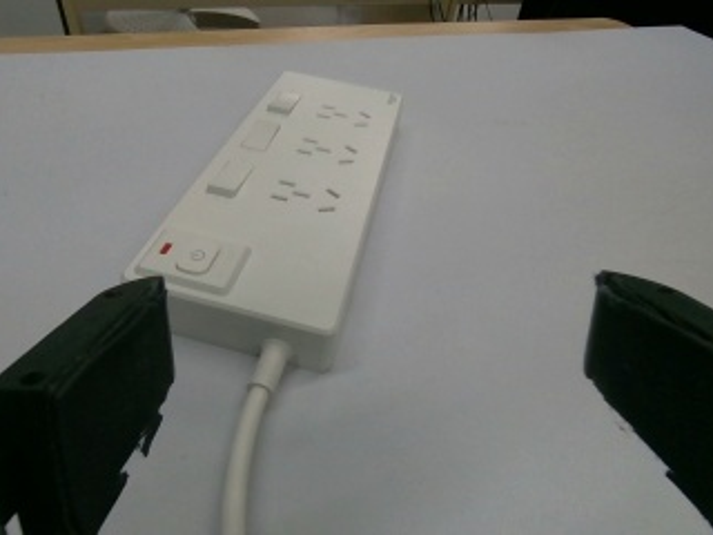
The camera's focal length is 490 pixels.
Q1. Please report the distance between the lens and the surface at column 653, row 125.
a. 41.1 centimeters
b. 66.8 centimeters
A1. a

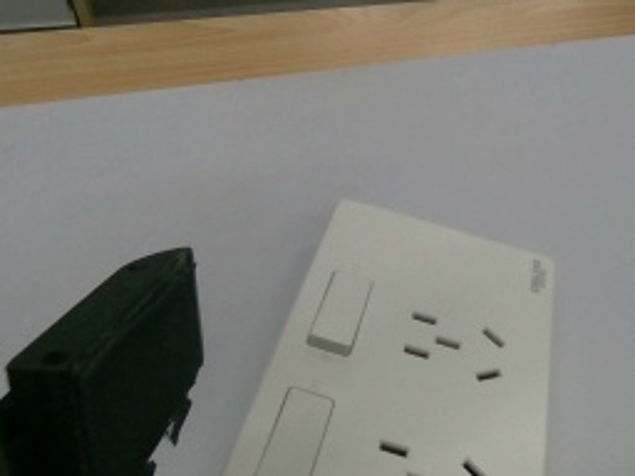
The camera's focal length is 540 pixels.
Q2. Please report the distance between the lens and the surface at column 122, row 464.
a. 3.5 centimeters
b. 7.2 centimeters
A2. b

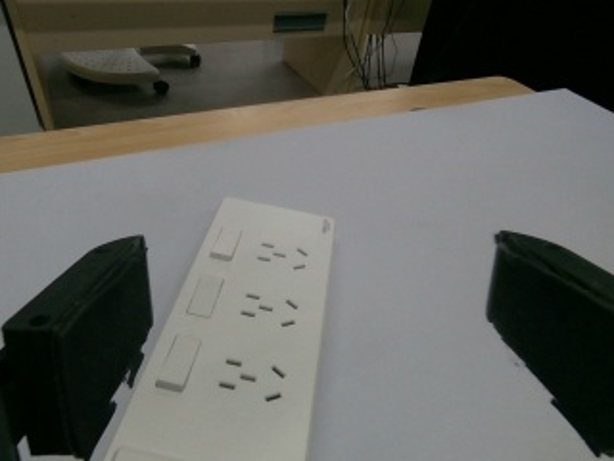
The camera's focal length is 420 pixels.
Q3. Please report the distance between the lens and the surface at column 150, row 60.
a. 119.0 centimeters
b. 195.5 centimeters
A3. b

